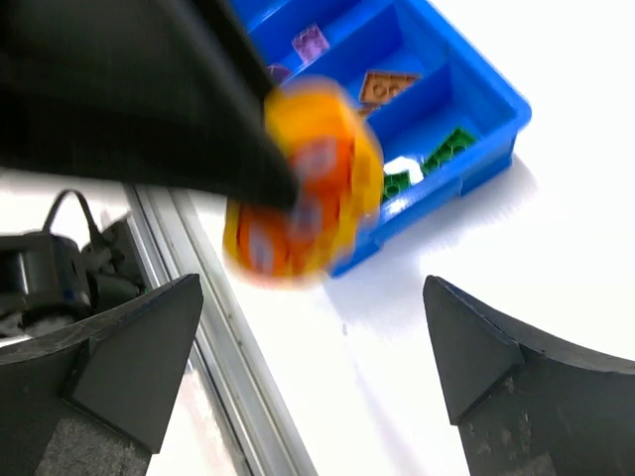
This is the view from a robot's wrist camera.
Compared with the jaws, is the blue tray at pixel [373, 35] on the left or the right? Right.
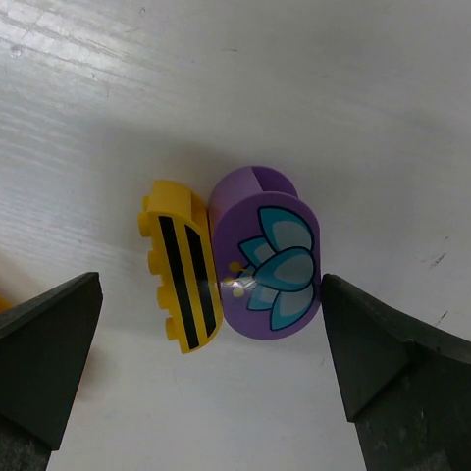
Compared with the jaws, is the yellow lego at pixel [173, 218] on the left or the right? Left.
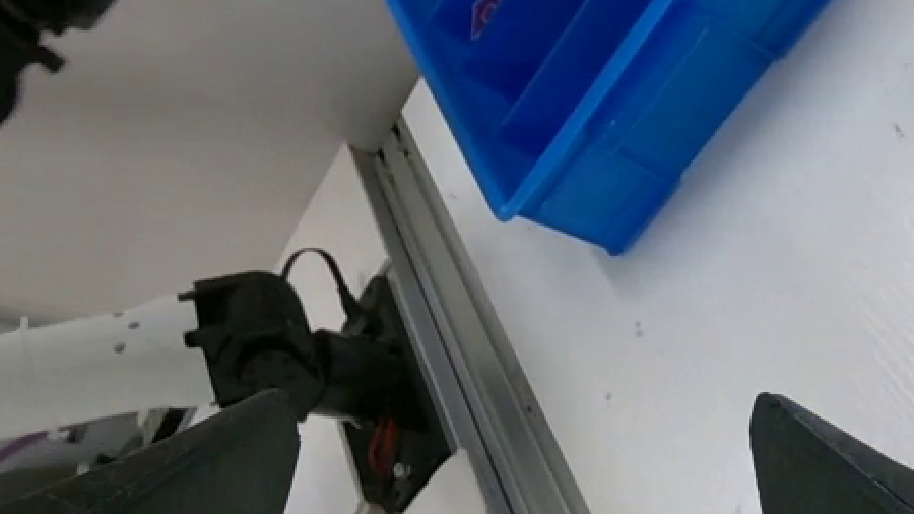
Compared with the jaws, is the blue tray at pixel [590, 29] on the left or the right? Right.
